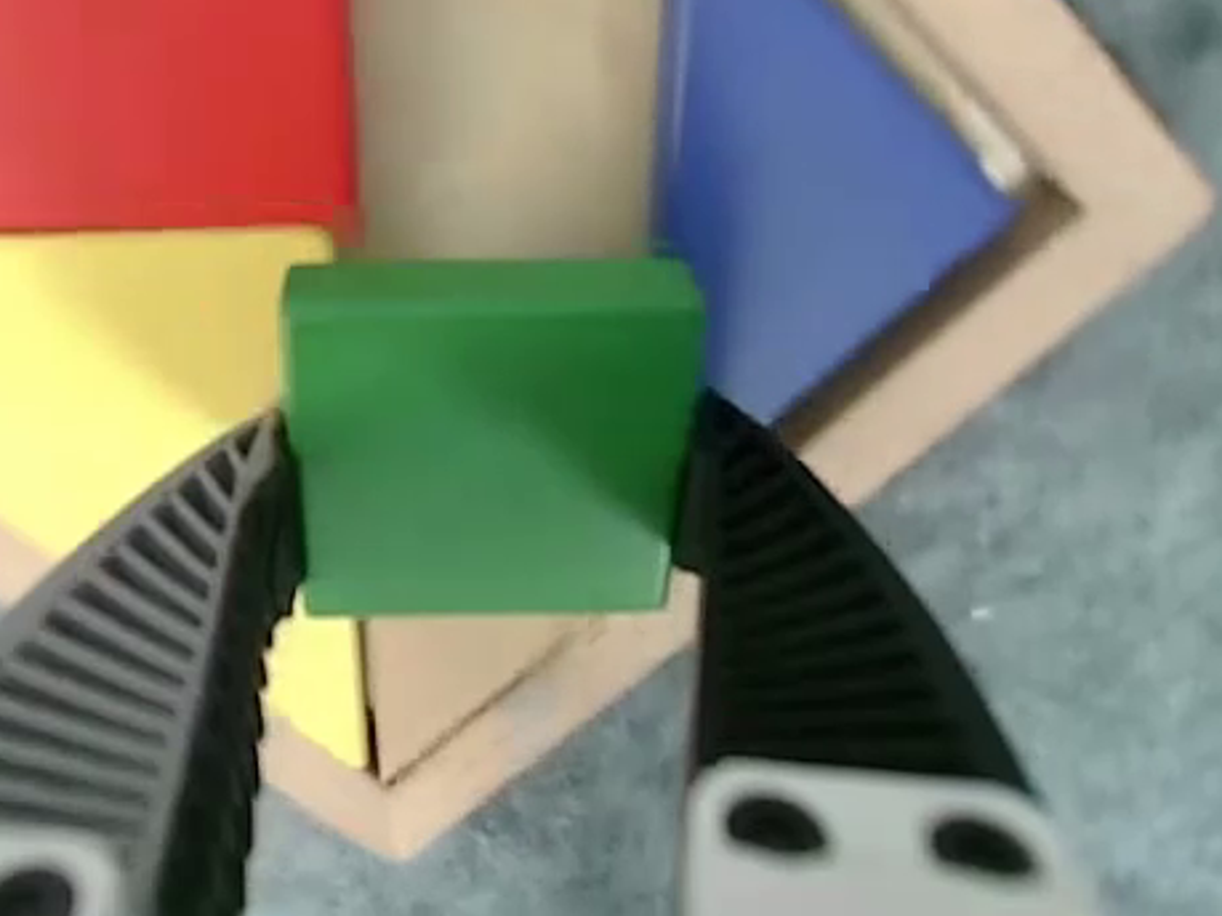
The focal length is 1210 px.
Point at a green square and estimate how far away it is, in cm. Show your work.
Pixel: (488, 411)
Edges: (295, 439), (686, 436)
Apparent size = √((686 − 295)² + (439 − 436)²) = 391 px
True size ≈ 4.0 cm
Depth = focal length × true size / apparent size = 1210 × 4.0 / 391 = 12.4 cm
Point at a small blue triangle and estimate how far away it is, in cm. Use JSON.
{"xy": [818, 195], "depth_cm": 12.9}
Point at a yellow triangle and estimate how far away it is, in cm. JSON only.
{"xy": [49, 371], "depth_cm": 13.8}
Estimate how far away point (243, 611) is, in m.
0.102
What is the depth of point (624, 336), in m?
0.119
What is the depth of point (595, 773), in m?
0.173
